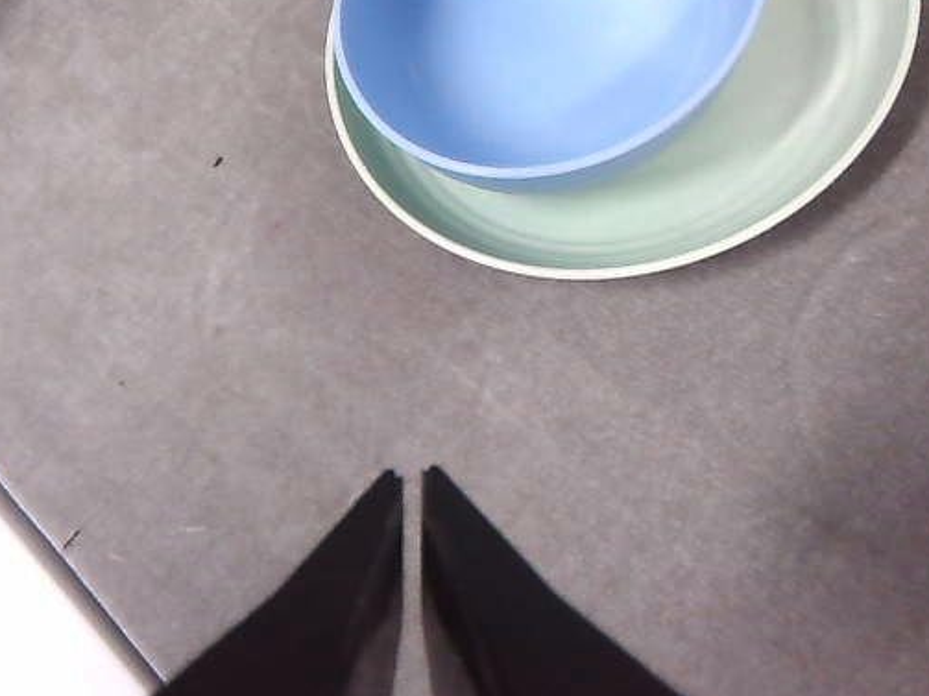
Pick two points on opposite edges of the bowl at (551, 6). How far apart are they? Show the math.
Actual size ≈ 13.1 cm
Edge pixels: (335, 23), (754, 23)
Size in pixels = 754 - 335 = 419 px
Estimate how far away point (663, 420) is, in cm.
26.4
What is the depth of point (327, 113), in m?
0.340
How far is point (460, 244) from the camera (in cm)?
28.6
